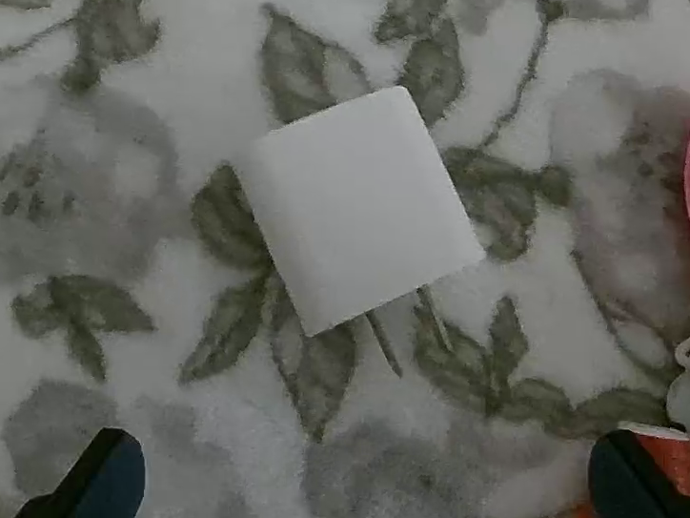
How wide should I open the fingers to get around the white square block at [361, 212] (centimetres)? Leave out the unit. 4.0
